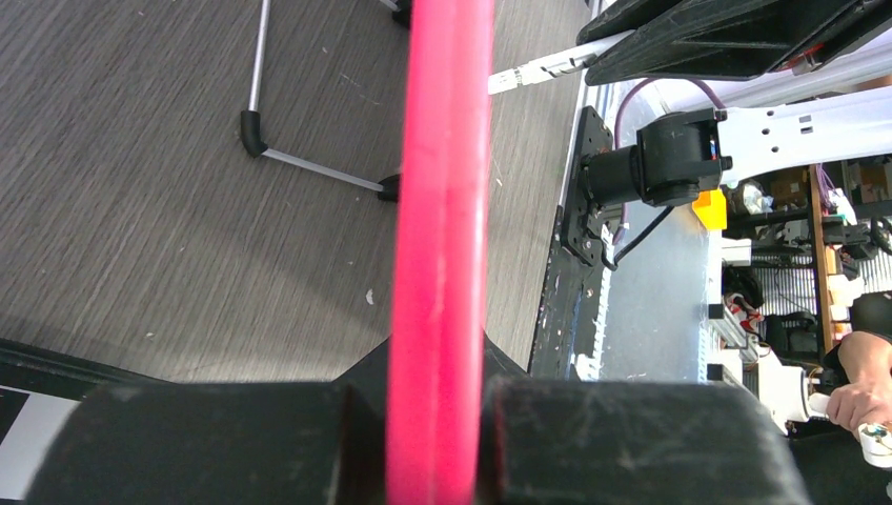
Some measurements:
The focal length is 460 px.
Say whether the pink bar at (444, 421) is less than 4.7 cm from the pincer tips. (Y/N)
N
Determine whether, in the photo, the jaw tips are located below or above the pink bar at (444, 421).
above
